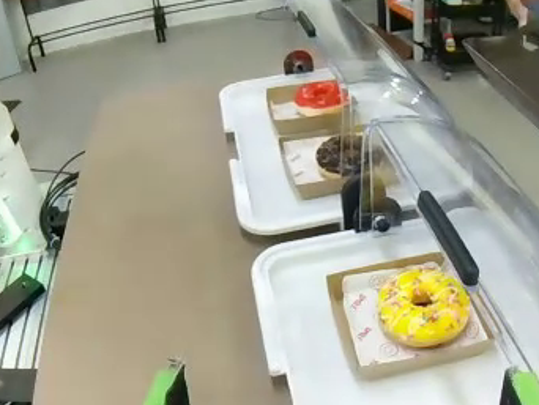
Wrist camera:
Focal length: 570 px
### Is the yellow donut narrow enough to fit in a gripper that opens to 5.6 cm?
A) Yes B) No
B

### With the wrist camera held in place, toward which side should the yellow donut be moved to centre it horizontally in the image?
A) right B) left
B

